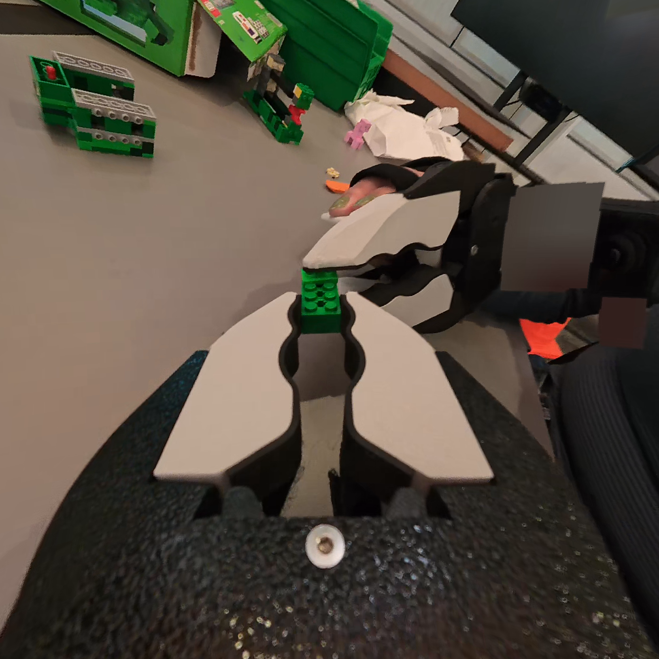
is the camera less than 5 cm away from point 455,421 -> No
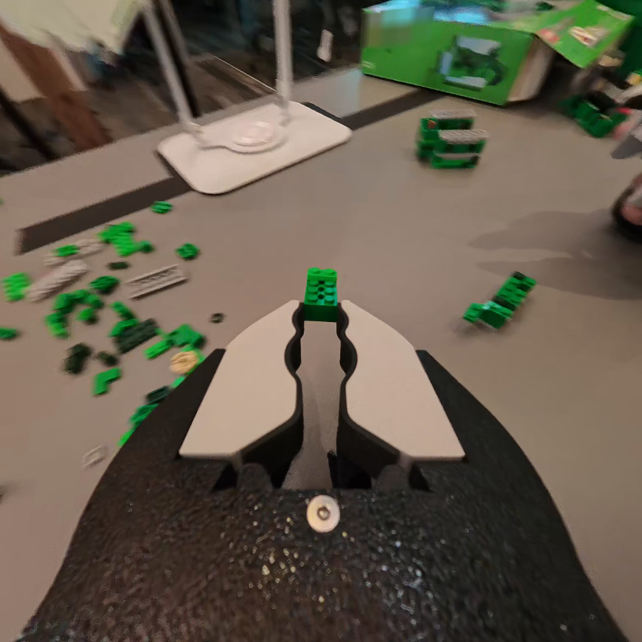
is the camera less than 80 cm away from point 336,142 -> Yes
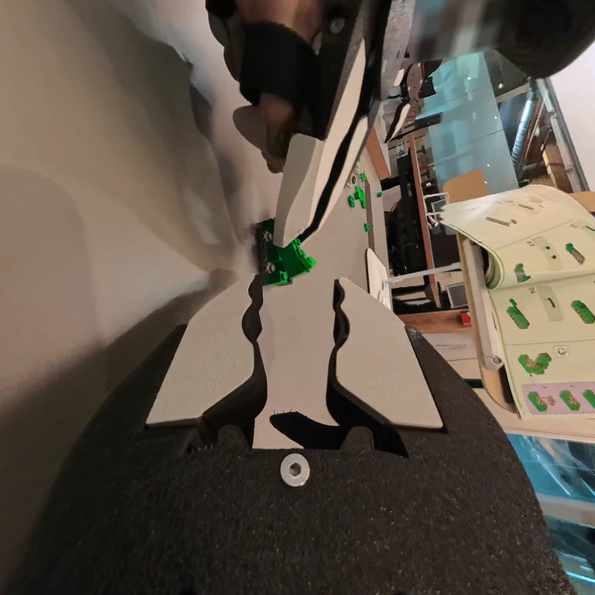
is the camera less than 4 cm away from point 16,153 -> No
